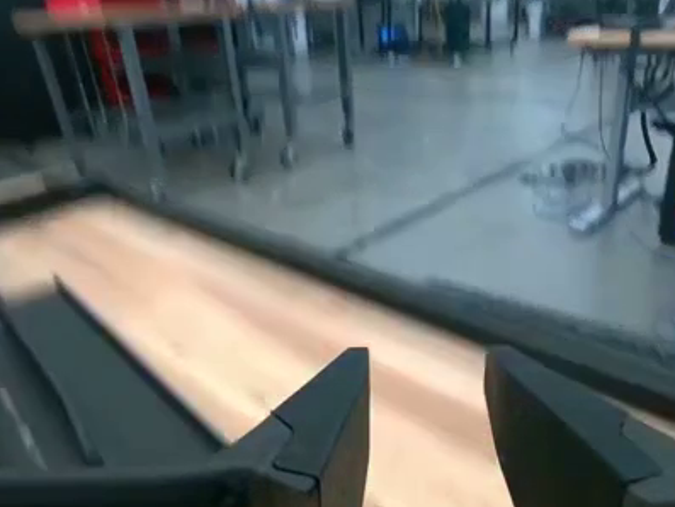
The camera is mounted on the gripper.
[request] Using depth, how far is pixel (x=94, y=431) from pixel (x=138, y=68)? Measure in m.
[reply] 2.86m
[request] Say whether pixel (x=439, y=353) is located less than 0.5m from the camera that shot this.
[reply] Yes
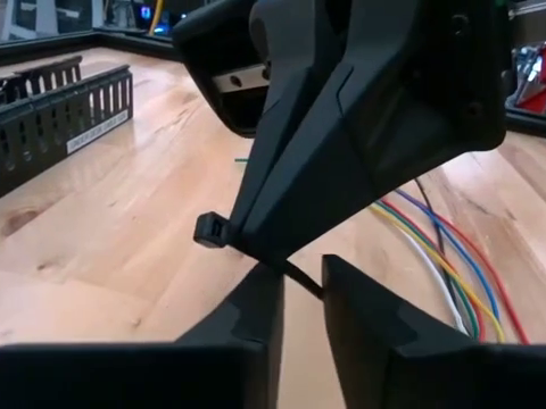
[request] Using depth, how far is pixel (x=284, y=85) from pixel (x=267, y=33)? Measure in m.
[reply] 0.03m
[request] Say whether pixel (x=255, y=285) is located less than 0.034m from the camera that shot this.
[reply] No
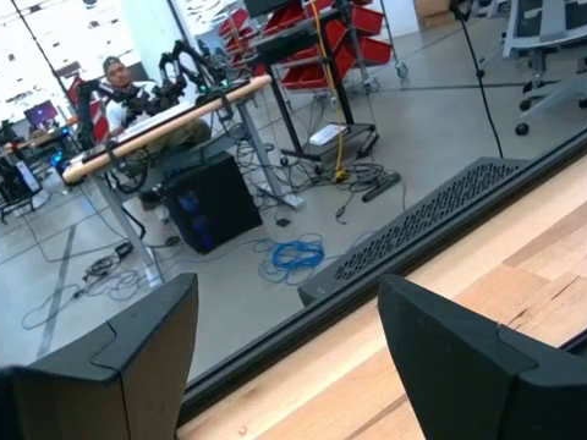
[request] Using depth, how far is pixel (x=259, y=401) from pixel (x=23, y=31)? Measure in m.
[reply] 4.80m
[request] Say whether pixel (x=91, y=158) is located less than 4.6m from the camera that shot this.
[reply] Yes
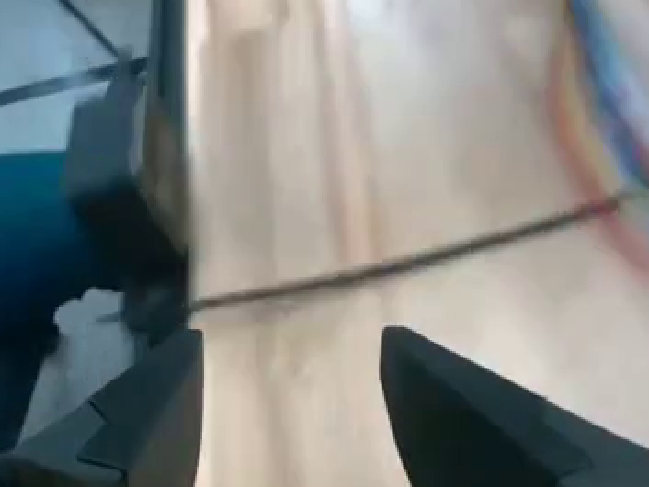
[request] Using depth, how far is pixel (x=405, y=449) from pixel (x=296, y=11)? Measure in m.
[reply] 0.24m
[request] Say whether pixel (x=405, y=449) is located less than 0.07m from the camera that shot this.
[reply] No
